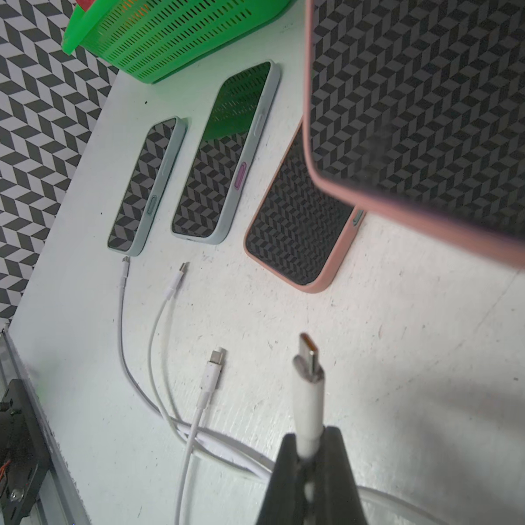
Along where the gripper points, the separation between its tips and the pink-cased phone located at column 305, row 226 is 10 cm.
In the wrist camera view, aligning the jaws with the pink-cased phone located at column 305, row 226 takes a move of 1 cm right and 3 cm up.
